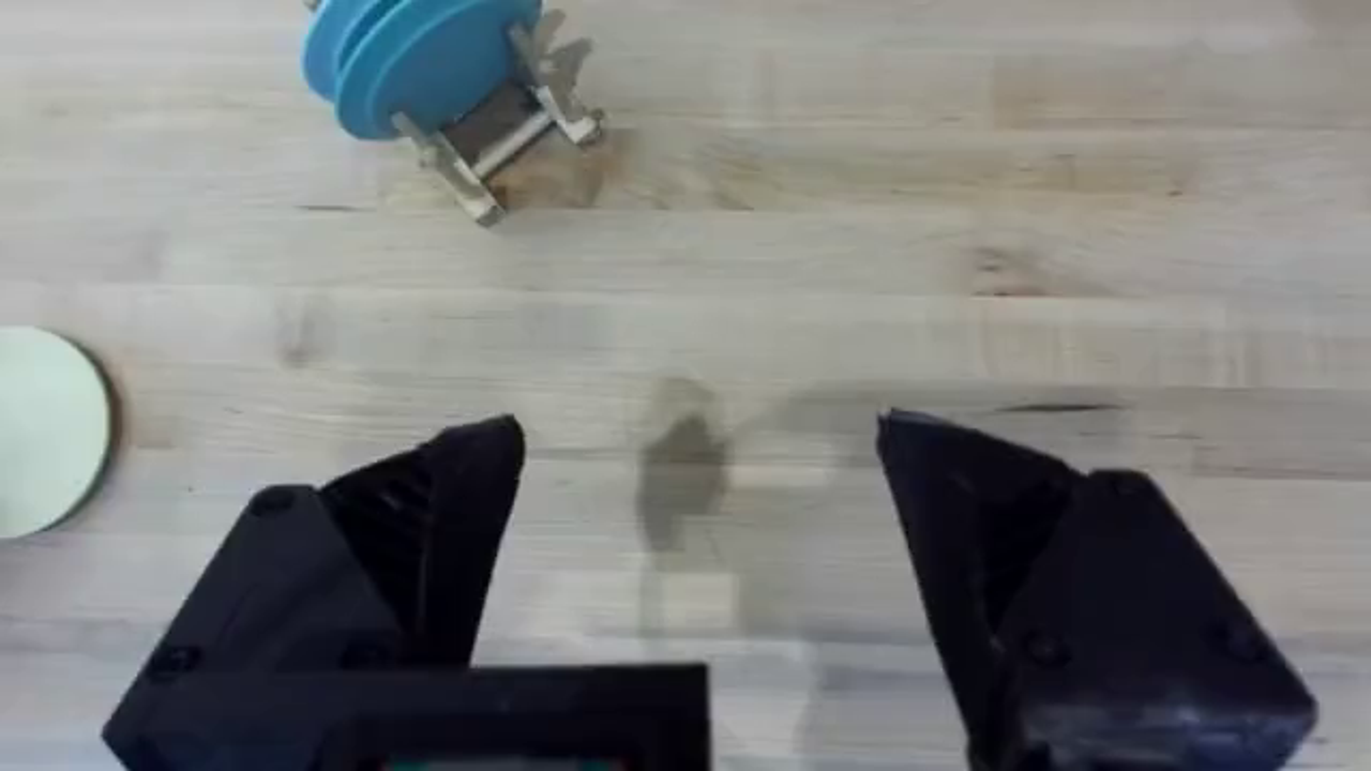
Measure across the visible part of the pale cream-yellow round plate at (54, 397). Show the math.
Actual size ~ 10.3 cm
Opposite edges: (55, 335), (55, 521)
Size in the image = 521 - 335 = 186 px
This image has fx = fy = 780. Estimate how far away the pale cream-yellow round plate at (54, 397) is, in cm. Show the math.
Depth = focal length * actual size / size in the image = 780 * 10.3 / 186 = 43.2 cm
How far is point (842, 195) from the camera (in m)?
0.421
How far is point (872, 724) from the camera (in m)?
0.392
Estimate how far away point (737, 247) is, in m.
0.421
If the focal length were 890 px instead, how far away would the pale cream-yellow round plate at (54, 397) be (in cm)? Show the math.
Depth = focal length * actual size / size in the image = 890 * 10.3 / 186 = 49.3 cm
